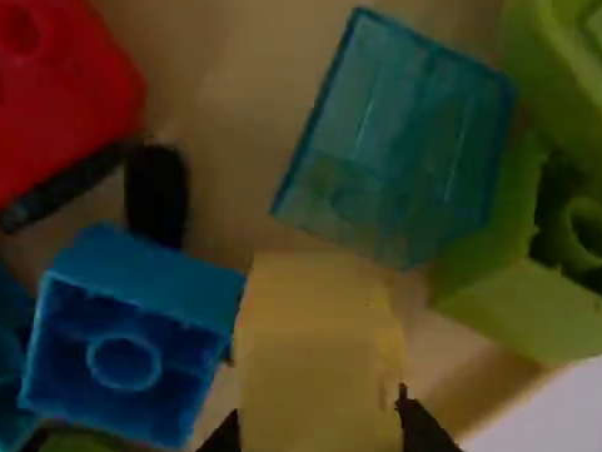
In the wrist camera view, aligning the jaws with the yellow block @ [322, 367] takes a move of 0.1 centimeters left and 2.9 centimeters up.
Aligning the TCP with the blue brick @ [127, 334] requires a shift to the left.
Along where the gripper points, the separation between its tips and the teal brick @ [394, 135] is 1.4 centimeters.
